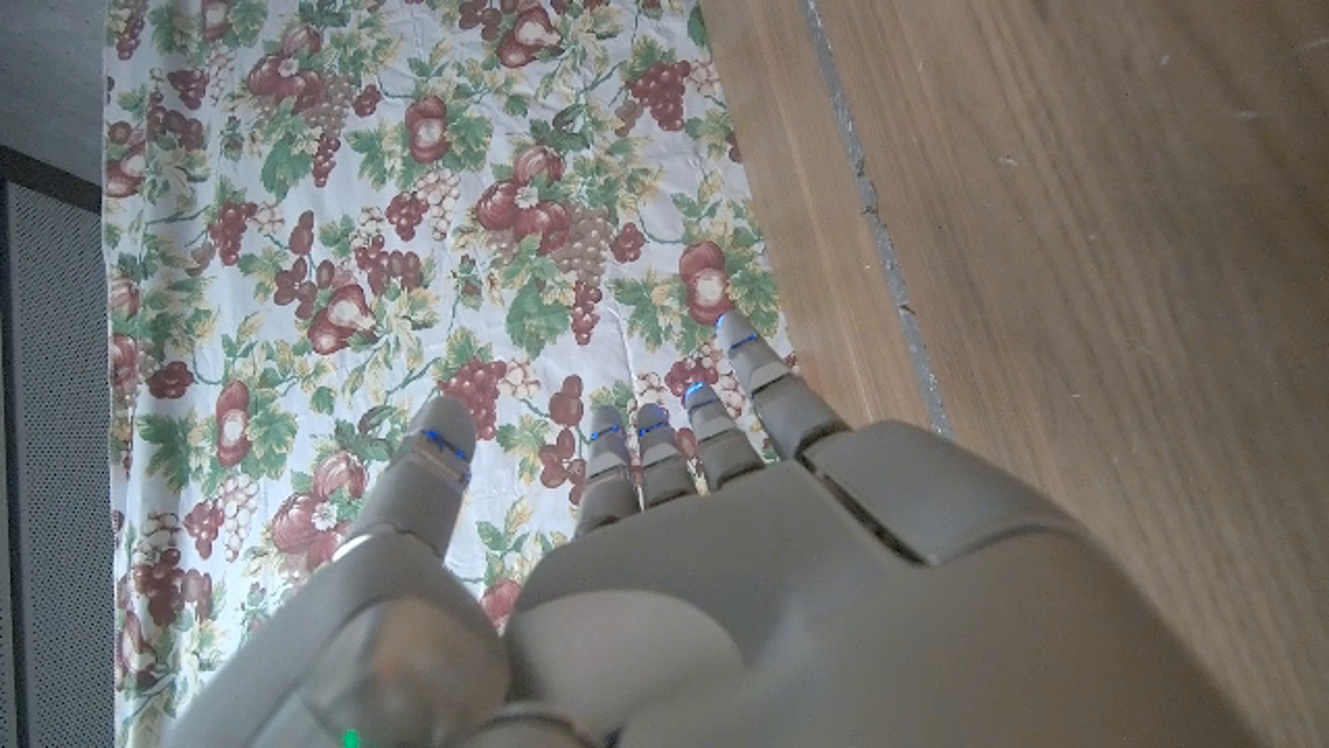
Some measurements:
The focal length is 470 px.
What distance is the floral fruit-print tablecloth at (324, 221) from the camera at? 0.604 meters.
